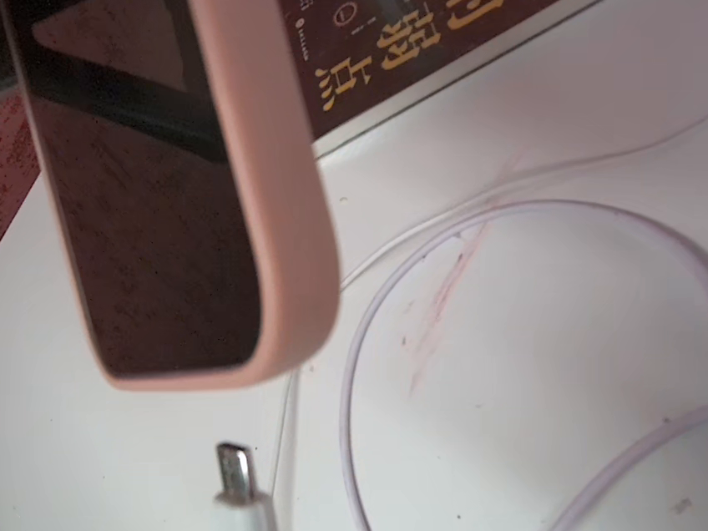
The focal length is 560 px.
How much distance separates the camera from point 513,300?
25.0cm

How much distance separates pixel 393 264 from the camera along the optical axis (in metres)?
0.281

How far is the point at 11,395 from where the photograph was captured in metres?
0.376

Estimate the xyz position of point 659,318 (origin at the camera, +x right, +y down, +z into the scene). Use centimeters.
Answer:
(10.8, 1.9, 22.5)

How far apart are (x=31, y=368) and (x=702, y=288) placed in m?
0.396

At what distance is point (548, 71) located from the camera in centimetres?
28.8

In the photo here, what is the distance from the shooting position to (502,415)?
23.3cm

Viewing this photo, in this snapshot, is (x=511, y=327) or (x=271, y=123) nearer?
(x=271, y=123)

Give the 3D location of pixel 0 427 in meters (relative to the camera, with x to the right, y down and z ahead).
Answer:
(-0.261, 0.111, 0.369)

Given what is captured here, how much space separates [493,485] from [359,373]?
74mm

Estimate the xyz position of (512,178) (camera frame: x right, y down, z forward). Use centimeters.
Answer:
(6.8, -3.5, 27.4)

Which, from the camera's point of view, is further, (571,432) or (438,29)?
(438,29)

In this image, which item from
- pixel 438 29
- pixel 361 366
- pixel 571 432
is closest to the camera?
pixel 571 432

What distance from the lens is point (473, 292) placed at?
0.850 ft

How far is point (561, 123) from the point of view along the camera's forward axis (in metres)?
0.275

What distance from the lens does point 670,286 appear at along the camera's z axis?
22.9cm

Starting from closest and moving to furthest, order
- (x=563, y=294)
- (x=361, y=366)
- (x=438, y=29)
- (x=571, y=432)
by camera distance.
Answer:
(x=571, y=432) → (x=563, y=294) → (x=361, y=366) → (x=438, y=29)

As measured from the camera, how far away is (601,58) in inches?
10.99

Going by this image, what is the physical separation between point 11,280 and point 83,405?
165 millimetres

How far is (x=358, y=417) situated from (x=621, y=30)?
19.7 cm

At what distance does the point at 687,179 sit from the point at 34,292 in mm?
416

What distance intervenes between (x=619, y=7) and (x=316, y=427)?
0.223 m

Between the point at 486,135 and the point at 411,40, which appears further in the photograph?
the point at 411,40
